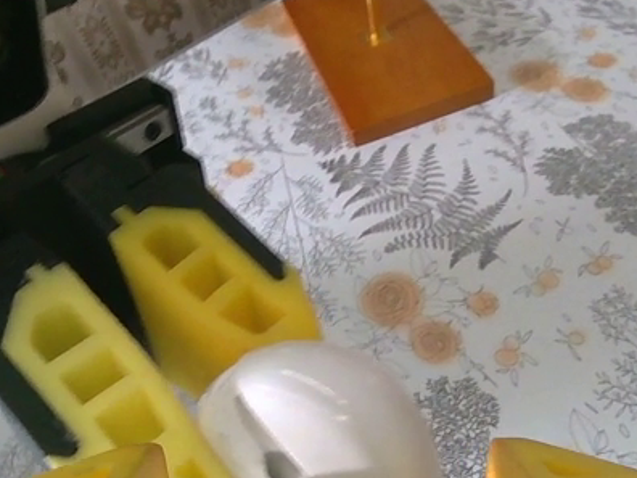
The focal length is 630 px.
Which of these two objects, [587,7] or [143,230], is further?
[587,7]

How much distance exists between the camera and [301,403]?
4.18 inches

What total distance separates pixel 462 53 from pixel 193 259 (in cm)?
43.6

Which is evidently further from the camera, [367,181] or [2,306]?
[367,181]

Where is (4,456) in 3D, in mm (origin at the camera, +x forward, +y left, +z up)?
(388, 195, -135)

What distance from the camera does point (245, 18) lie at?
2.093ft

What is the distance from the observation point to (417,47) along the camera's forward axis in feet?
1.75

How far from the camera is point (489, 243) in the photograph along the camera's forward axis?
1.377ft

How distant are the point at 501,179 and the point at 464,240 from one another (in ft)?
0.20

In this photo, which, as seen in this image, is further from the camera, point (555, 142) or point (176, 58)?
point (176, 58)

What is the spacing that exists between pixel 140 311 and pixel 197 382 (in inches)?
0.85

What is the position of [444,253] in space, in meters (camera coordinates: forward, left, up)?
(0.422, -0.085, -0.010)

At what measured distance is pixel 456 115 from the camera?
49.9 cm

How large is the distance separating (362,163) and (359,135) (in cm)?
2.3

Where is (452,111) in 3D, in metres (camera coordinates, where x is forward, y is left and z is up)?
(0.500, -0.107, 0.101)

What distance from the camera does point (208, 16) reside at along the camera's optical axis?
0.71m

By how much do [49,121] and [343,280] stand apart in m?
0.28

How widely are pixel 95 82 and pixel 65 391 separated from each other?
0.62 meters

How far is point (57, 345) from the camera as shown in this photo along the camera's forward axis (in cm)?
12.8

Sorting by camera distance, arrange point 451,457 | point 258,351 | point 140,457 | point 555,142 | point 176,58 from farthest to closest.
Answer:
1. point 176,58
2. point 555,142
3. point 451,457
4. point 258,351
5. point 140,457

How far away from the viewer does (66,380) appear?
0.391ft

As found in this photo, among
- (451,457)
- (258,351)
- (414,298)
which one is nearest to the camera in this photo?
(258,351)

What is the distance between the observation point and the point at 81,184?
141 mm
